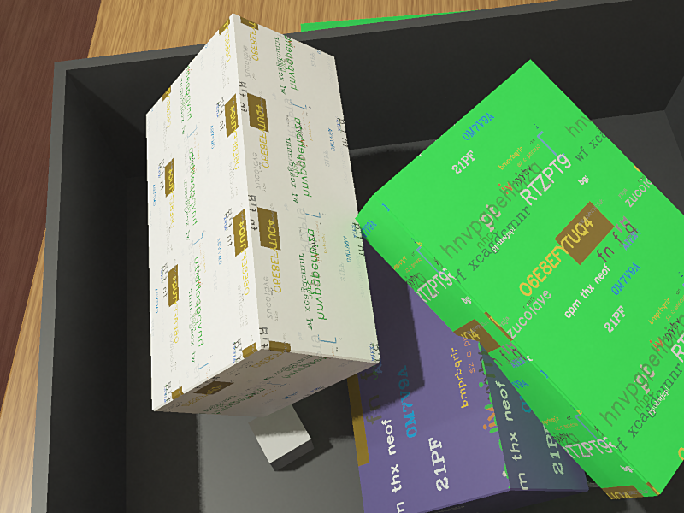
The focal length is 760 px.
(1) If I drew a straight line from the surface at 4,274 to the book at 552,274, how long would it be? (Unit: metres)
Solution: It's about 0.755 metres.
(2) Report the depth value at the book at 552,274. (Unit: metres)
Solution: Depth: 0.357 metres.
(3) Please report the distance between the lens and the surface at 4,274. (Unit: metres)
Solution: Maybe 0.919 metres.
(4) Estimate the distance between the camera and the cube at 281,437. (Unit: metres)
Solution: Somewhere near 0.429 metres.
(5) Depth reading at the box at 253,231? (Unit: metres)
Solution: 0.325 metres from the camera.
